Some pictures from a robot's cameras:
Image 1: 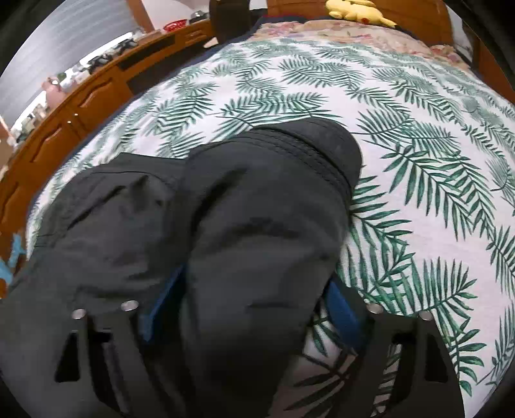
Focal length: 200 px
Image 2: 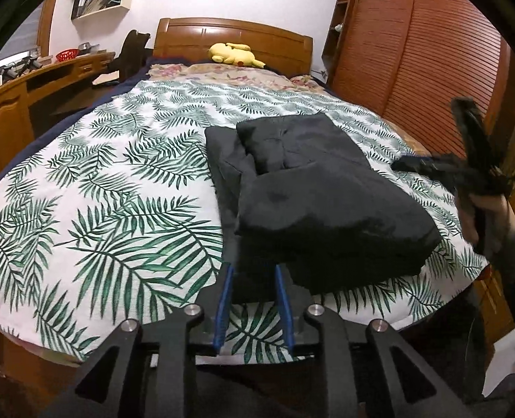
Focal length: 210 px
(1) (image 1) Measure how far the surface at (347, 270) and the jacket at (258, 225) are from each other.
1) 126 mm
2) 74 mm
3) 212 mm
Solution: 2
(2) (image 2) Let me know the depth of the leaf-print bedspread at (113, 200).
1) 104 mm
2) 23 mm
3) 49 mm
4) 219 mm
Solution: 4
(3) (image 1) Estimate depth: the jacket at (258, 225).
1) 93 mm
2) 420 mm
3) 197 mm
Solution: 1
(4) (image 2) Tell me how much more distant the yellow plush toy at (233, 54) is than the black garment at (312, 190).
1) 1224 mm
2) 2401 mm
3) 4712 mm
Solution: 1
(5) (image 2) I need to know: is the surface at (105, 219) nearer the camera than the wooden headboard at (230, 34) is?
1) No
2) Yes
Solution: 2
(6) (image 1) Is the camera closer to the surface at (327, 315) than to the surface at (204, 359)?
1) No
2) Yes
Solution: 1
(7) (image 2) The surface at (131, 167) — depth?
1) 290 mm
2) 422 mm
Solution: 1
